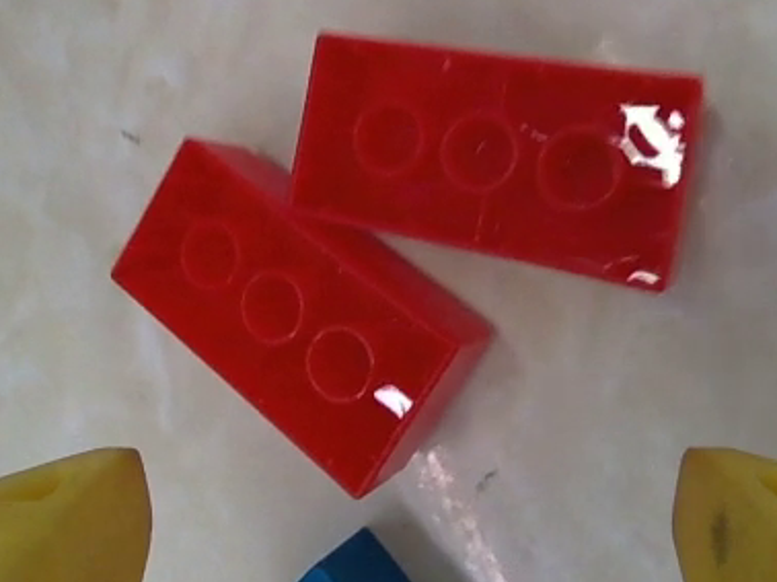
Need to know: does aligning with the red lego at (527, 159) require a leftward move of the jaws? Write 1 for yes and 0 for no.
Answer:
0
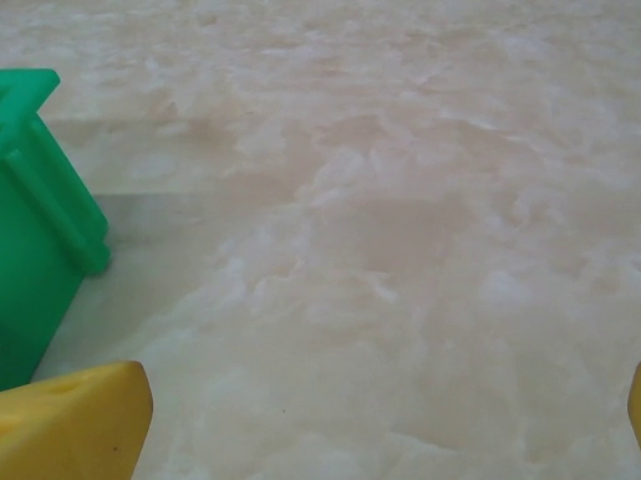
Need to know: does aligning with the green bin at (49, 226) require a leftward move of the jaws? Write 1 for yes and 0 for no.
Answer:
1
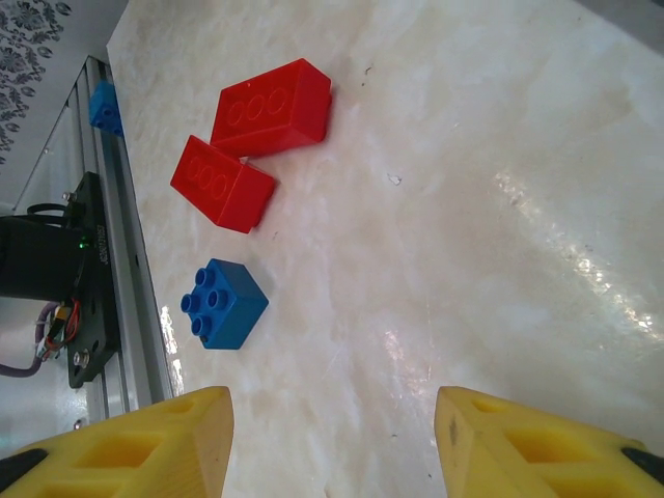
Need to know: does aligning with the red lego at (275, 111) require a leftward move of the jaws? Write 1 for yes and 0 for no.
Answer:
1
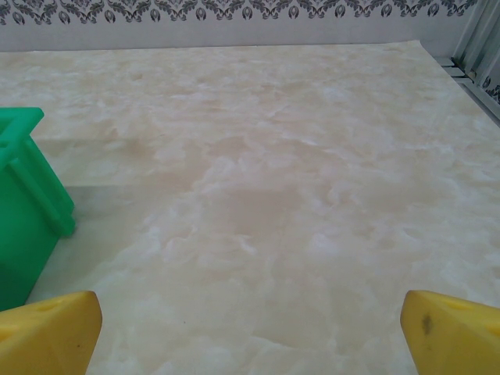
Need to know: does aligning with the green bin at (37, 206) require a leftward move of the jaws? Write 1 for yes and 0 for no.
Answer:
1
